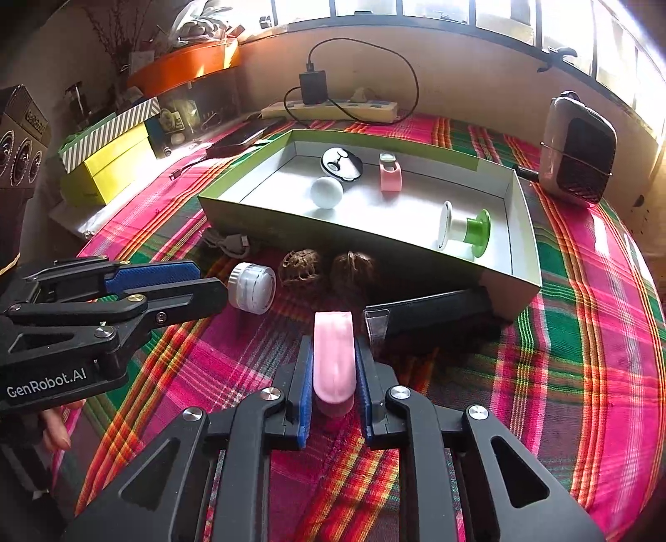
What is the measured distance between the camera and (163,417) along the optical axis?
107 mm

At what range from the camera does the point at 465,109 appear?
1.228ft

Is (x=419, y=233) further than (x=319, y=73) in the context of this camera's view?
No

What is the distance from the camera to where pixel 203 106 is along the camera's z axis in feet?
1.374

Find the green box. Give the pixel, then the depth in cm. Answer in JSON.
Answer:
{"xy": [522, 233], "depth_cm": 14.6}

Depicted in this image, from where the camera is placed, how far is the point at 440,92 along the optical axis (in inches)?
14.61

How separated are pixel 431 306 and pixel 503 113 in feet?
1.650

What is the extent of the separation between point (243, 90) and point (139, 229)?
49.2 cm

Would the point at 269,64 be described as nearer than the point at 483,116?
No

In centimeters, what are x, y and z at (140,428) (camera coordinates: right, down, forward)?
(-11.2, 8.8, 10.0)

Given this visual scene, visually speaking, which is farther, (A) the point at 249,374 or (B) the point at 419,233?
(B) the point at 419,233

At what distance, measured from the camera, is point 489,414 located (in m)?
0.061

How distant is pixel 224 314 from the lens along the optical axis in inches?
5.88

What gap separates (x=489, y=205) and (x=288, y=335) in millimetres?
207

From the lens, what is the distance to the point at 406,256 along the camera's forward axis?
13.0 cm

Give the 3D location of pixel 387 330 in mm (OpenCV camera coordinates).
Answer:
(24, 22, 108)

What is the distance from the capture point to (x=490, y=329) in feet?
0.416

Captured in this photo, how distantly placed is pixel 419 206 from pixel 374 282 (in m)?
0.105
